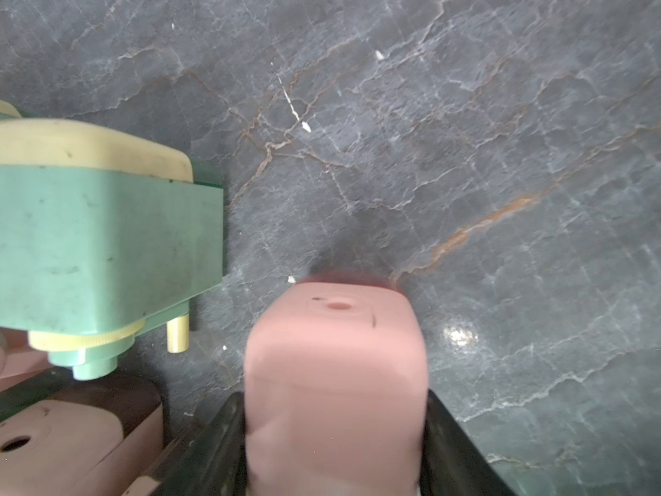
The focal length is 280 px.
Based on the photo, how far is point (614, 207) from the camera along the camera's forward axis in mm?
129

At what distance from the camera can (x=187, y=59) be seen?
15.4cm

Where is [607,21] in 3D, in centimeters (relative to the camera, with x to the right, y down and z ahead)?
(12.3, -9.4, 12.3)

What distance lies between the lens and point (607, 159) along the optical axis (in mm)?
127

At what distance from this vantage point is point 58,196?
82mm

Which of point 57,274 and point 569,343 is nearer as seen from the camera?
point 57,274

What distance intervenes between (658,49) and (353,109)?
13.4cm

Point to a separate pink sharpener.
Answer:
(335,343)

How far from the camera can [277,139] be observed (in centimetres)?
15.0

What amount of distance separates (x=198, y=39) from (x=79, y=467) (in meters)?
0.201

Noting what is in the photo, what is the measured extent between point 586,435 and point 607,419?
0.012m

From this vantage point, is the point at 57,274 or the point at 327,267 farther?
the point at 327,267

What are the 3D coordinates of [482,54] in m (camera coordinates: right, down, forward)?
(0.073, -0.086, 0.131)

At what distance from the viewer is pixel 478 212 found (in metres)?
0.138

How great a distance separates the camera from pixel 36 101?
0.171 meters

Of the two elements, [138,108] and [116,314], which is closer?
[116,314]

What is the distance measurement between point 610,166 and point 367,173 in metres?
0.112

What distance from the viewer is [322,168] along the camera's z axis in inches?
5.82
